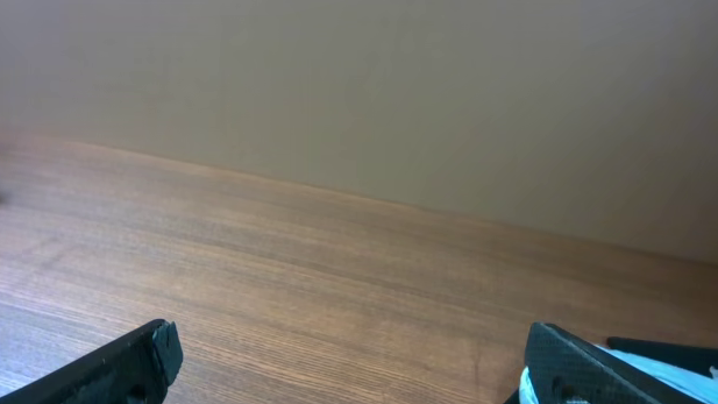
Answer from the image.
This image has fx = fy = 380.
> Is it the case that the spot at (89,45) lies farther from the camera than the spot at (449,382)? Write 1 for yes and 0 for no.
1
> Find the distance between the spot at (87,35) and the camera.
60.9 centimetres.
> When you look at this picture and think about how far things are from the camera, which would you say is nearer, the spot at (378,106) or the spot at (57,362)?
the spot at (57,362)
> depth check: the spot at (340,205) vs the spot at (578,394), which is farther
The spot at (340,205) lies farther out.
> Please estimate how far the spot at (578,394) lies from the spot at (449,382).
Around 26.8 centimetres, point to point.
